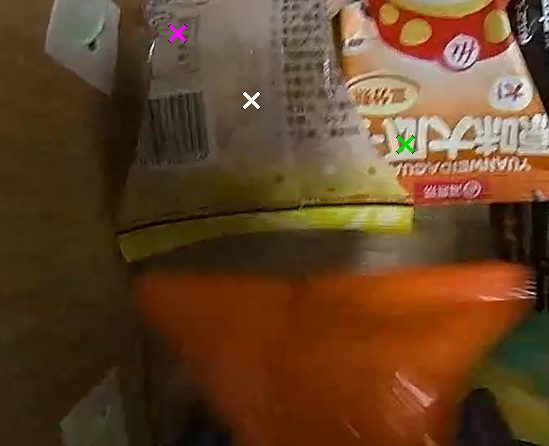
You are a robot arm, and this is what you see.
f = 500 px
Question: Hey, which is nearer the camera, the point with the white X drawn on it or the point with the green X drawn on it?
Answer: the point with the white X drawn on it

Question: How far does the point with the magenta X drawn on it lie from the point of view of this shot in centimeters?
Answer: approx. 12.5 cm

